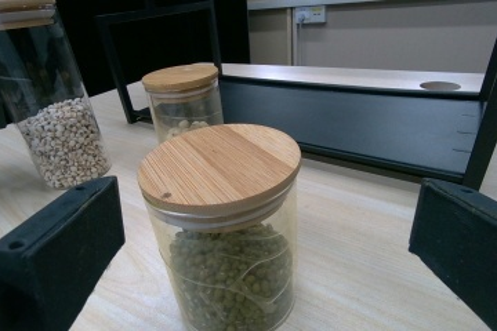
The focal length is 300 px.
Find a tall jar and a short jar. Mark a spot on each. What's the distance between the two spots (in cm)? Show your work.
Tall jar: at (49, 104), depth ≈ 26.9 cm
Short jar: at (225, 235), depth ≈ 11.8 cm
Offset in the image plane ≈ 18.5 cm
Depth offset = 26.9 - 11.8 = 15.1 cm
Total distance = √(offset in the image plane² + depth offset²) = √(18.5² + 15.1²) = 23.9 cm
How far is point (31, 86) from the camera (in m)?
0.258
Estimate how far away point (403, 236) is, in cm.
20.3
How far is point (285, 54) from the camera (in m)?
2.062
